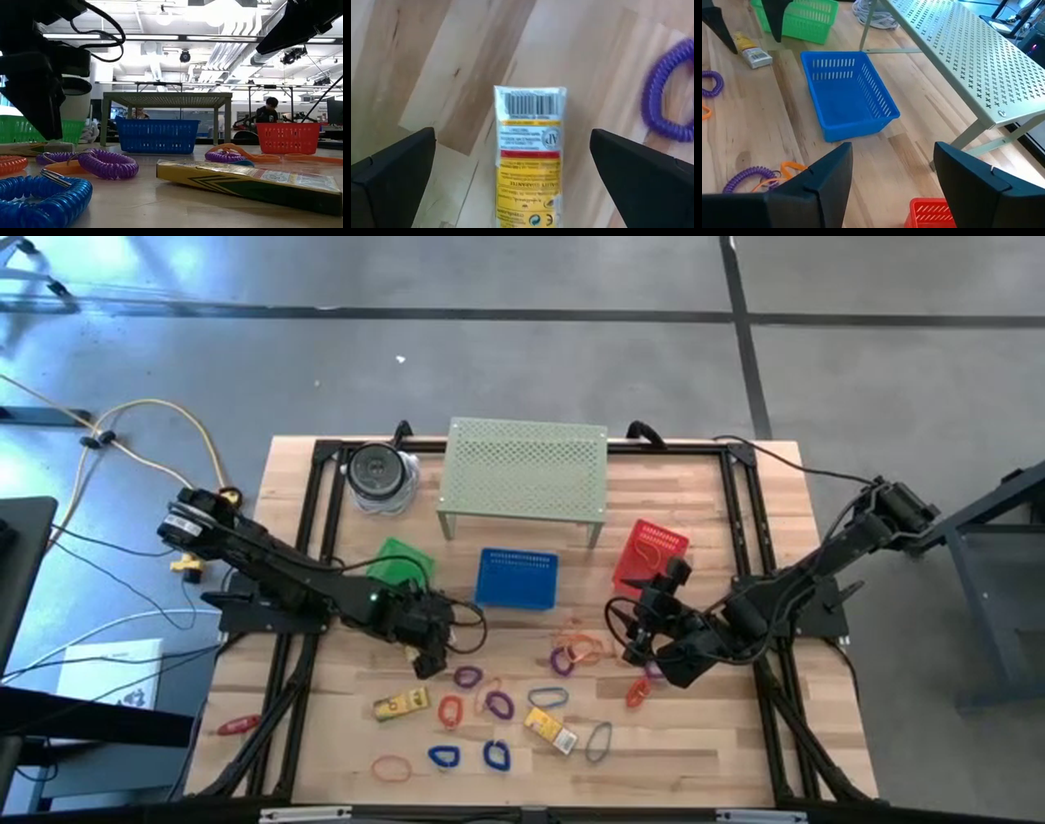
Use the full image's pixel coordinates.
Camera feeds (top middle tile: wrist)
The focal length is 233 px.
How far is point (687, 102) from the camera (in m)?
0.130
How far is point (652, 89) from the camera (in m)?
0.124
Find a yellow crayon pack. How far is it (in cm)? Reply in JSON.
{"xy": [528, 158], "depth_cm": 11.3}
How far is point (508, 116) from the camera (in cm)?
11.4
